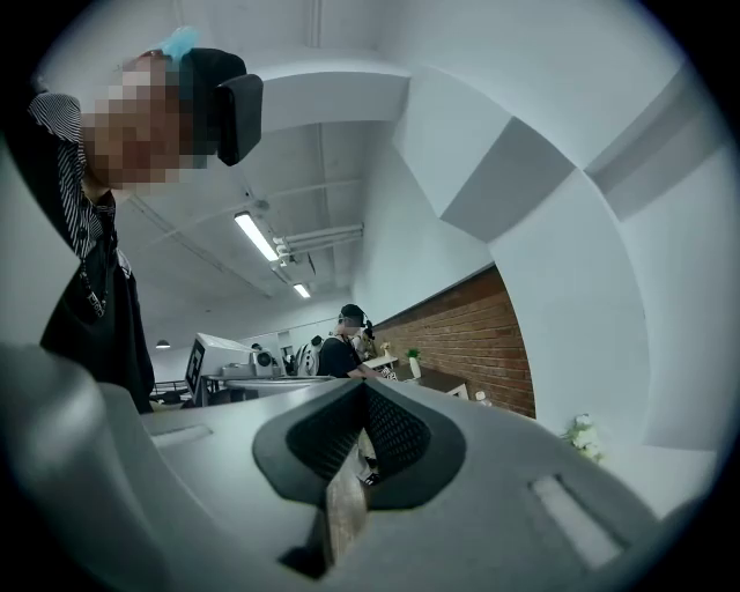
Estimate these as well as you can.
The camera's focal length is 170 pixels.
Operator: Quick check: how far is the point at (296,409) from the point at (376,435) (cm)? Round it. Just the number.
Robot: 6
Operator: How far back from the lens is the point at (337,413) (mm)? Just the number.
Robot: 78
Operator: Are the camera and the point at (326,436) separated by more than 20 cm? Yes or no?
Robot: No.
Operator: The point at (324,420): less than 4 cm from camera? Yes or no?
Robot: No.
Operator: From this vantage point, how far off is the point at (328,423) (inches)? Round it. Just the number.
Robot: 3
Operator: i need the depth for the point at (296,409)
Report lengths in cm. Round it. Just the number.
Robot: 6
